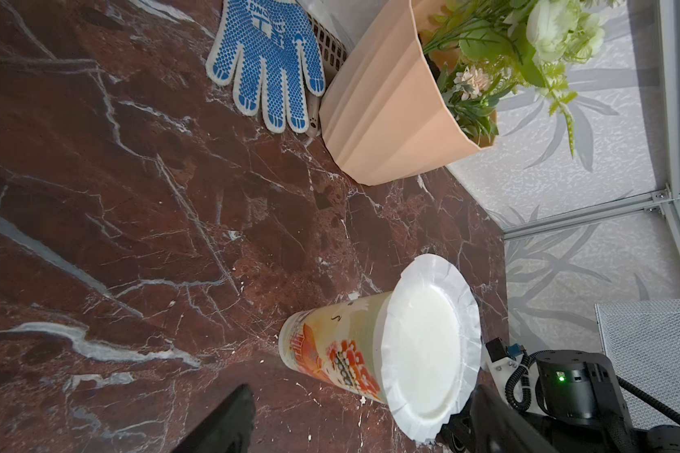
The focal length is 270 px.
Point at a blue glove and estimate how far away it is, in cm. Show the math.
Pixel: (263, 43)
Endpoints: (206, 66), (322, 66)
Size in the image = 322 - 206 = 116 px
Actual size ~ 15.2 cm
Distance = focal length * actual size / size in the image = 270 * 15.2 / 116 = 35.4 cm
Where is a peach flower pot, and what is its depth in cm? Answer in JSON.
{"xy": [393, 134], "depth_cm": 31.2}
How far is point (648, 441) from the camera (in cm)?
27.1
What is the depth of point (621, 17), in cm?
40.9
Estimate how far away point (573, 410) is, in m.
0.288
